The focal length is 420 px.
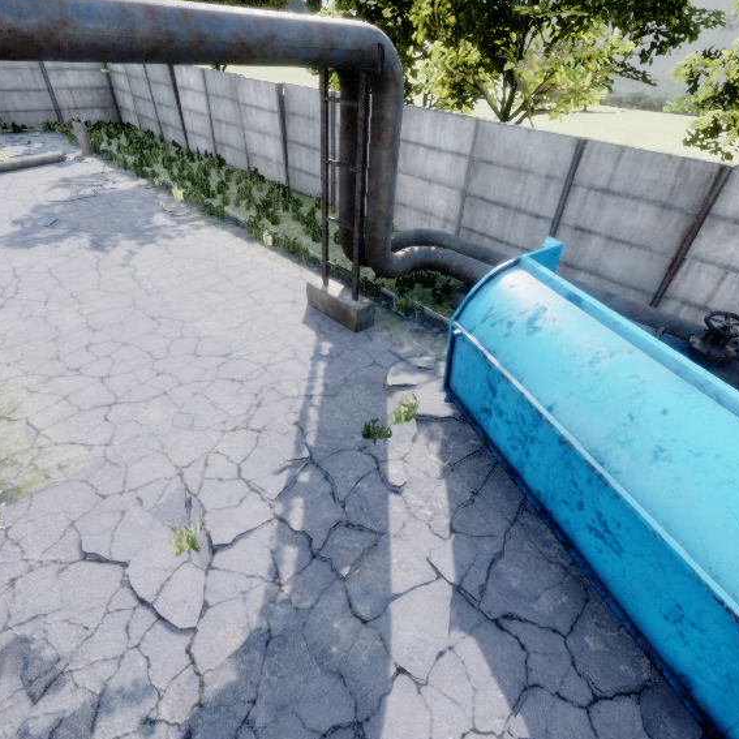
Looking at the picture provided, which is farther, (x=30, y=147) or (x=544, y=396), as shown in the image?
(x=30, y=147)

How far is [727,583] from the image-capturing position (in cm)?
320

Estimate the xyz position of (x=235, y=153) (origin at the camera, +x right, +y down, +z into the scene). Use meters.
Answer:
(-6.28, -10.10, 19.92)

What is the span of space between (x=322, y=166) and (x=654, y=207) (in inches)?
287

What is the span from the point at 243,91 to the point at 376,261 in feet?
43.0

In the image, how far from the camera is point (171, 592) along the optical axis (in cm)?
481

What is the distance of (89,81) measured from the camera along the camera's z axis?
25.4 m

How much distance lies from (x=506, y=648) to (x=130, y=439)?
610 centimetres

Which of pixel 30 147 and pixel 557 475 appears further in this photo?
pixel 30 147

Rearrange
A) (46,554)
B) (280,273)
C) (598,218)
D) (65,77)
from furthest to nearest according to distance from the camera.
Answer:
(65,77), (280,273), (598,218), (46,554)

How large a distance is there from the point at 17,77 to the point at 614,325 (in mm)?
32334

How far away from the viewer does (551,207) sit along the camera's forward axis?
426 inches

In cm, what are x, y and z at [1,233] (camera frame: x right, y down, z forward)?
(-1104, -405, 1274)

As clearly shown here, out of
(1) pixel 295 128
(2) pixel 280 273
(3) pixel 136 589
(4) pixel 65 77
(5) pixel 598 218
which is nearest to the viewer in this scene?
(3) pixel 136 589

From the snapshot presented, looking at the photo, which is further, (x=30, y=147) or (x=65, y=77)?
(x=65, y=77)

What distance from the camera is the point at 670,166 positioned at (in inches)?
346

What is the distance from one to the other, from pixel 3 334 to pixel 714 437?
11891 mm

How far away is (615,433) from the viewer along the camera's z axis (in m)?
4.14

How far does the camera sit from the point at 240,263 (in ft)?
39.6

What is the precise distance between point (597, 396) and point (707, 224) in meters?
7.26

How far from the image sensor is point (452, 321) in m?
6.26

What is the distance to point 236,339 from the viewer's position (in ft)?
29.7

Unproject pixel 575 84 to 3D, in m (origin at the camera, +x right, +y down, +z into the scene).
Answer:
(6.02, -8.31, 12.43)
